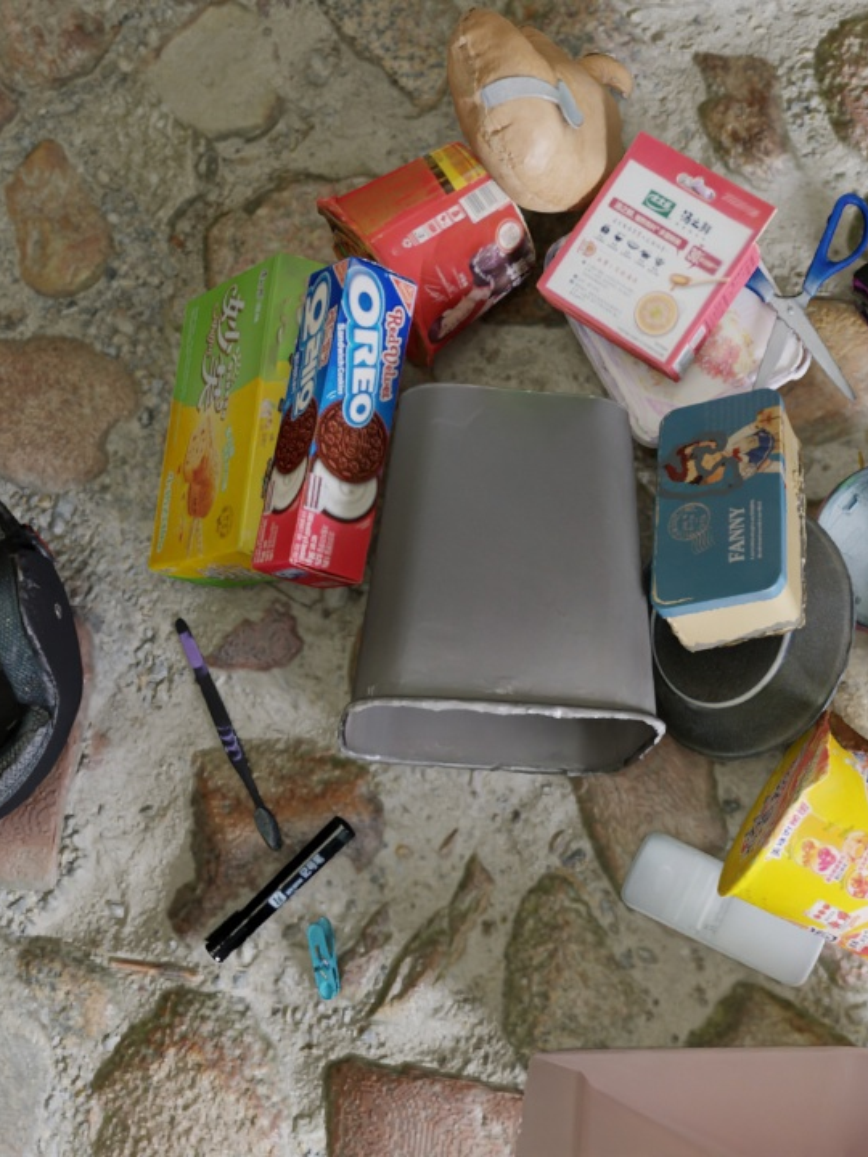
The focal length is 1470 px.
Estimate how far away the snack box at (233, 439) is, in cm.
103.2
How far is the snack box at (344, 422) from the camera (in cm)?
94.6
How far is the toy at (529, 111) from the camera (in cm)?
103.1
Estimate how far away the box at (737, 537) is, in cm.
93.6
